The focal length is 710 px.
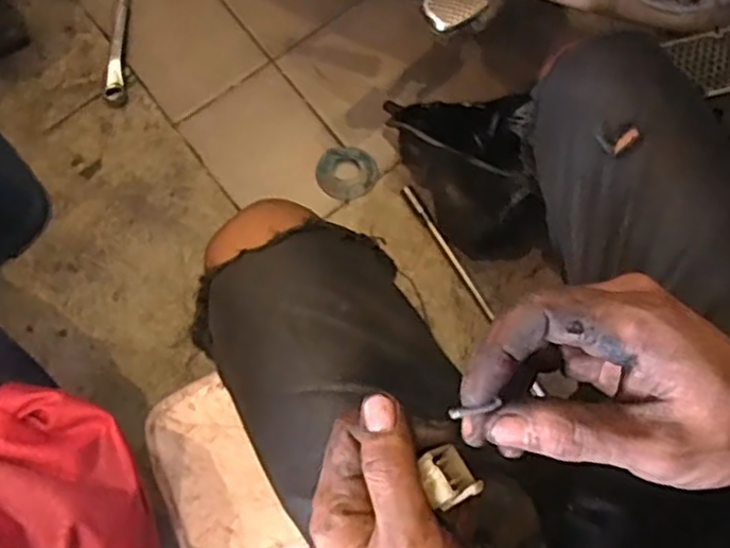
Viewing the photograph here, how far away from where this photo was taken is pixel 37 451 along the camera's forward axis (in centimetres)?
46.5

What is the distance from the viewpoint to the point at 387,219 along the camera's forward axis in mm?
832

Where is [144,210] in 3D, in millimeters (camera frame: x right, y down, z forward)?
(-263, -75, 853)

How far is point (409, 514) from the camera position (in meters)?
0.269

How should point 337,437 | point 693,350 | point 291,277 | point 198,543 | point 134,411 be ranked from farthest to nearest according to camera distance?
point 134,411 → point 198,543 → point 291,277 → point 337,437 → point 693,350

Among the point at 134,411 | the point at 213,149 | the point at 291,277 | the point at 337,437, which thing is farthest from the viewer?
the point at 213,149

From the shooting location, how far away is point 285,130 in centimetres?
88.1

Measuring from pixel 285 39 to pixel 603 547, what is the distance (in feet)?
2.414

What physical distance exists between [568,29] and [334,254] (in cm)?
54.8

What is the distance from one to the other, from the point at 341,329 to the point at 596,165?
220mm

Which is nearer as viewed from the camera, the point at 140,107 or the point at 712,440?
the point at 712,440

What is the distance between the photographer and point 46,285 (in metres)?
0.832

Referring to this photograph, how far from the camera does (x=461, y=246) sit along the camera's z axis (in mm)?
807

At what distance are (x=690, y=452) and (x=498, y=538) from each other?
17.7cm

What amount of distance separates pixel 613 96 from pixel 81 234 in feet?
2.025

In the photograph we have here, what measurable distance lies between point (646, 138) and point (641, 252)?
8.8 centimetres

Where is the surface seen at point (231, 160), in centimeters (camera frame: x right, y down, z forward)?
(-16.2, -13.8, 86.8)

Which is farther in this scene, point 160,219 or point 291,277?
point 160,219

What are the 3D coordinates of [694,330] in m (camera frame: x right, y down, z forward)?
(0.120, 0.021, 0.256)

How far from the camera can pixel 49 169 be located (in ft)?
2.921

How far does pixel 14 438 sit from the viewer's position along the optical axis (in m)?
0.465

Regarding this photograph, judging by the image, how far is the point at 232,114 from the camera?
89.1 cm
